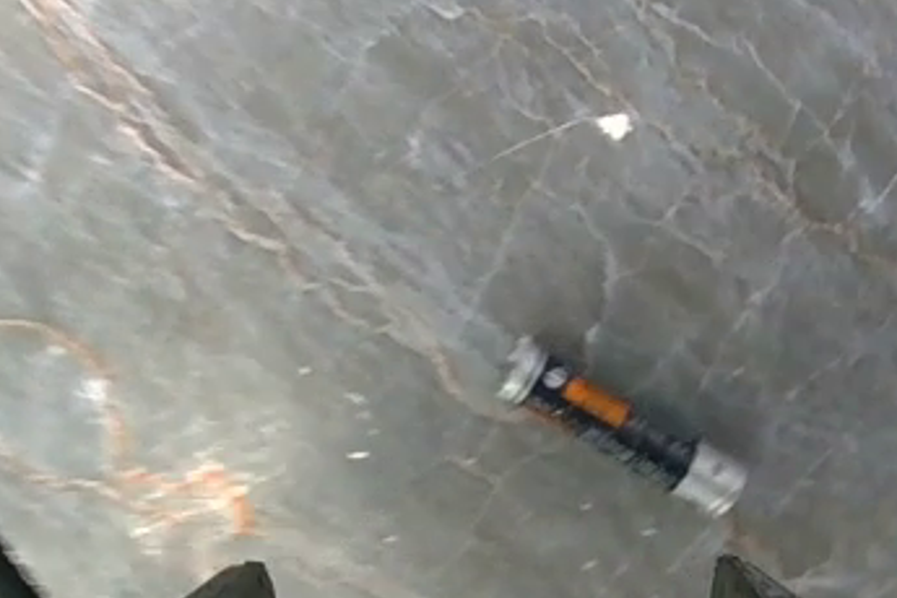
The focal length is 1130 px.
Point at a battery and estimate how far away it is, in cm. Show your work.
Position in the image: (547, 386)
Opposite edges: (508, 363), (736, 498)
Size in pixels = sqrt((736 - 508)^2 + (498 - 363)^2) = 265 px
Real size: about 4.5 cm
Depth = focal length * real size / size in pixels = 1130 * 4.5 / 265 = 19.2 cm
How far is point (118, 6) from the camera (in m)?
0.163
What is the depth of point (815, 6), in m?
0.161
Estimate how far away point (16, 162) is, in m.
0.171
